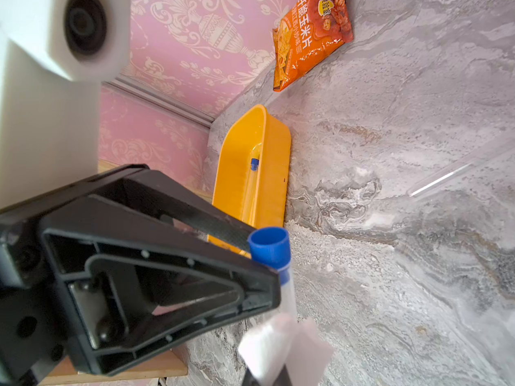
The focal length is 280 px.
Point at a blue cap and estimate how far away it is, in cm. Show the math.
Location: (268, 240)
Edges: (267, 227), (272, 268)
Apparent span = √((272 − 267)² + (268 − 227)²) = 41 px
Real span ≈ 1.7 cm
Depth = focal length × real span ÷ apparent span = 280 × 1.7 ÷ 41 = 11.6 cm
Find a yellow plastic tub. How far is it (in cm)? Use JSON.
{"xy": [257, 203], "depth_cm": 39.6}
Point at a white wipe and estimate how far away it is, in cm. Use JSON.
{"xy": [279, 343], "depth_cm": 8.2}
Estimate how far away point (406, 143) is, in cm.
29.1
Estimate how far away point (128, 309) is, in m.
0.111
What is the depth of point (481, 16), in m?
0.254
